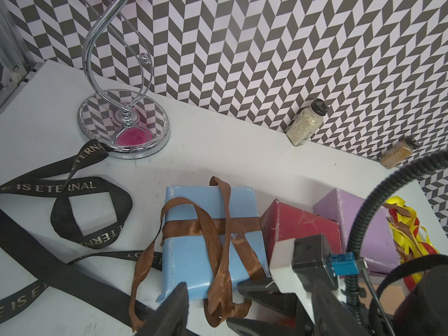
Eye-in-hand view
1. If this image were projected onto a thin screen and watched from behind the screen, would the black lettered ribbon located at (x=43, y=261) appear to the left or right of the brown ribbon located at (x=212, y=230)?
Right
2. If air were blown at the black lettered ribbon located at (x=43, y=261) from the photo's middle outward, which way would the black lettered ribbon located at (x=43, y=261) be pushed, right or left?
Left
